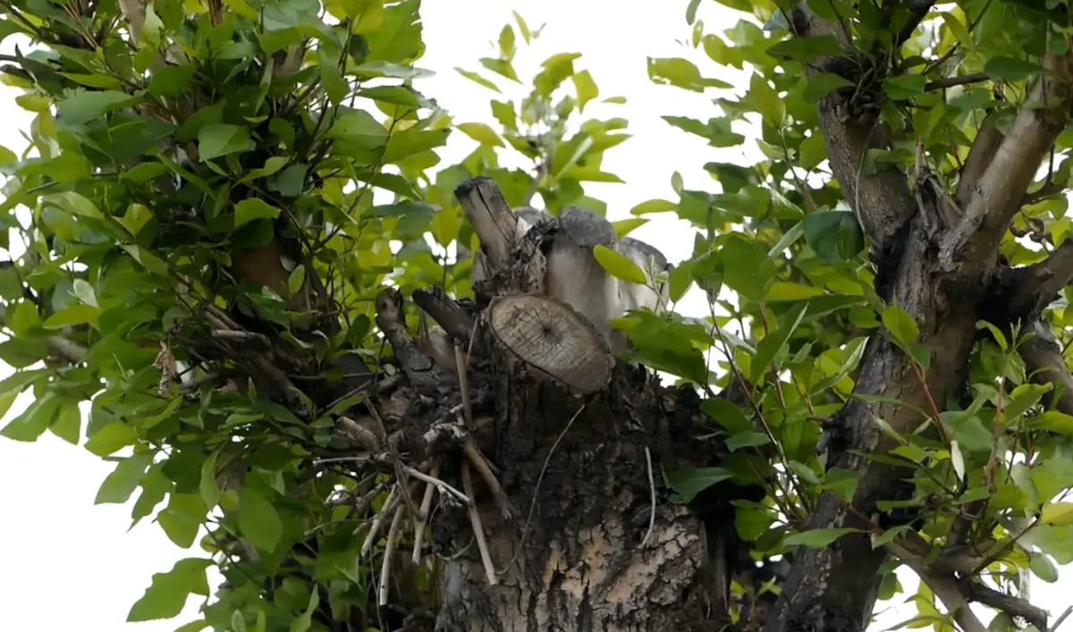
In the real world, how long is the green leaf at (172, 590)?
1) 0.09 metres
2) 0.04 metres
1
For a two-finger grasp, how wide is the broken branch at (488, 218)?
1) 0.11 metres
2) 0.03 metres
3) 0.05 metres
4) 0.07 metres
2
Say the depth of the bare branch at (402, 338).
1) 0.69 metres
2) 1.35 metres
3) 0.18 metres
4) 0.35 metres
2
